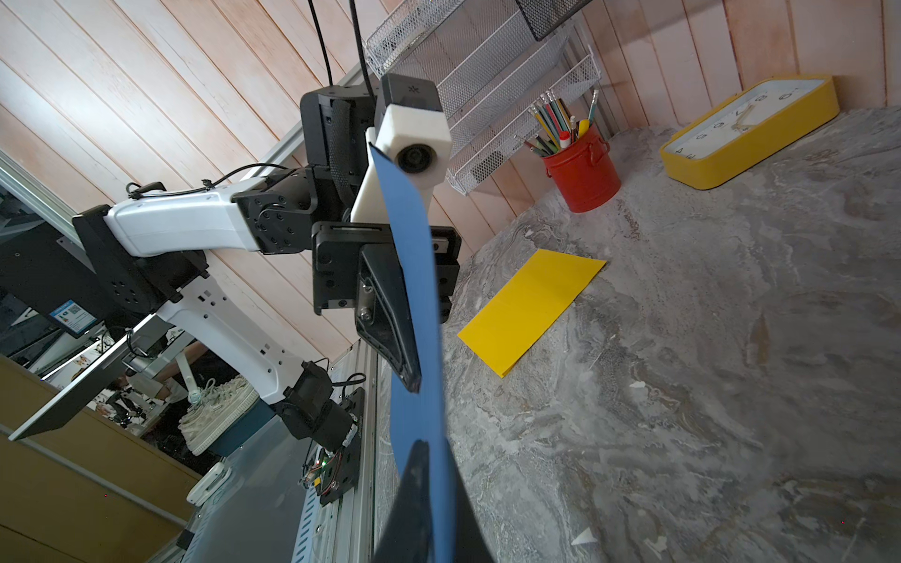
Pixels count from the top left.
Centering the tool tip on the yellow document calls for a sideways translation of 15.6 centimetres to the right.
Moving straight along its axis, the tool tip reaches the level of the yellow document after 36.0 centimetres.
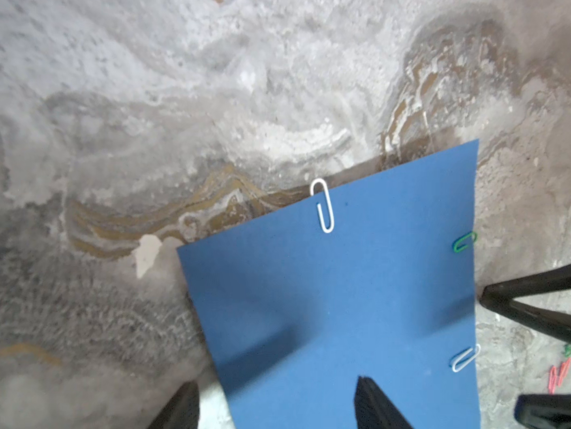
Centering the tool tip on the green clip at x=472, y=235 calls for a sideways translation of 11.0 centimetres to the right.
Moving straight along its axis, the tool tip reaches the level of the green clip at x=472, y=235 after 7.5 centimetres.
